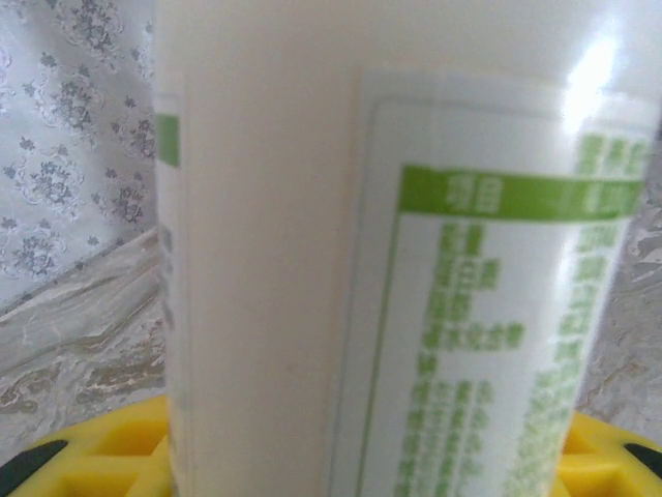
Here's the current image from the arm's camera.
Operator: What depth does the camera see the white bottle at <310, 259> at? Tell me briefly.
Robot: The z-distance from the camera to the white bottle at <310, 259> is 43 mm.
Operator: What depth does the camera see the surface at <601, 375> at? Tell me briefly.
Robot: The z-distance from the camera to the surface at <601, 375> is 288 mm.
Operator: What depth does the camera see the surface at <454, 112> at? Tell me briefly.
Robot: The z-distance from the camera to the surface at <454, 112> is 39 mm.
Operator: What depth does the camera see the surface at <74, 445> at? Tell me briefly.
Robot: The z-distance from the camera to the surface at <74, 445> is 60 mm.
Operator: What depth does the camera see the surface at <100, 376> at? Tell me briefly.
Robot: The z-distance from the camera to the surface at <100, 376> is 355 mm.
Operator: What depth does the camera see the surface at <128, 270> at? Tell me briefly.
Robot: The z-distance from the camera to the surface at <128, 270> is 466 mm.
